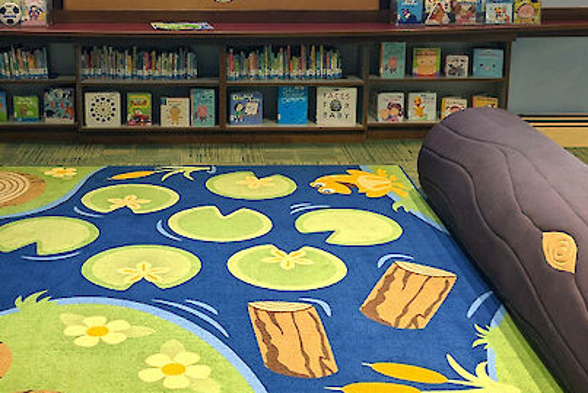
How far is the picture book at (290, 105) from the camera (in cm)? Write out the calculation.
Edge pixels: (292, 86), (292, 125)
Actual size ≈ 27.2 cm
Size in the image = 125 - 86 = 39 px
Focal length ≈ 850 px
Distance = focal length × actual size / size in the image = 850 × 27.2 / 39 = 592.8 cm
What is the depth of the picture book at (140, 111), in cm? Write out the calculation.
Edge pixels: (139, 92), (139, 126)
Actual size ≈ 24.1 cm
Size in the image = 126 - 92 = 34 px
Distance = focal length × actual size / size in the image = 850 × 24.1 / 34 = 602.5 cm
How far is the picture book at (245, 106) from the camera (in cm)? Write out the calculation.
Edge pixels: (245, 91), (245, 126)
Actual size ≈ 24.4 cm
Size in the image = 126 - 91 = 35 px
Distance = focal length × actual size / size in the image = 850 × 24.4 / 35 = 592.6 cm
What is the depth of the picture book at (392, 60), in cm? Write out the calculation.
Edge pixels: (392, 41), (392, 78)
Actual size ≈ 25.7 cm
Size in the image = 78 - 41 = 37 px
Distance = focal length × actual size / size in the image = 850 × 25.7 / 37 = 590.4 cm
